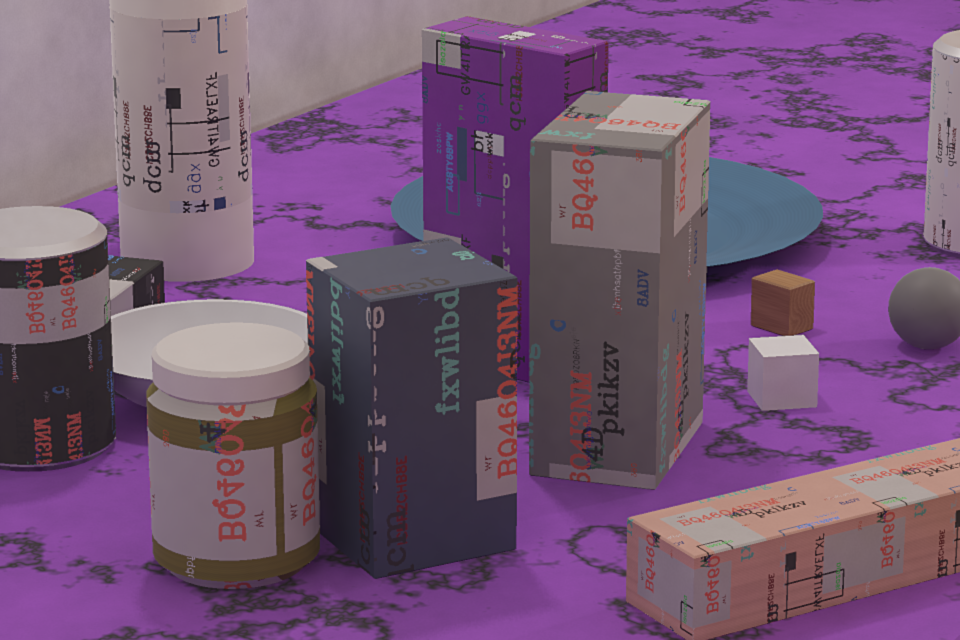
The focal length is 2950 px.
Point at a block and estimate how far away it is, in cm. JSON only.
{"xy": [782, 303], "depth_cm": 155.5}
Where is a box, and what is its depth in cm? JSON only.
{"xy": [617, 287], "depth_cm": 133.1}
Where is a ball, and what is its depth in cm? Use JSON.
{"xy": [926, 308], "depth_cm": 151.7}
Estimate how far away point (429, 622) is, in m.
1.220
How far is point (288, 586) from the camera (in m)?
1.255
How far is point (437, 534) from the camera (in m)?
1.270
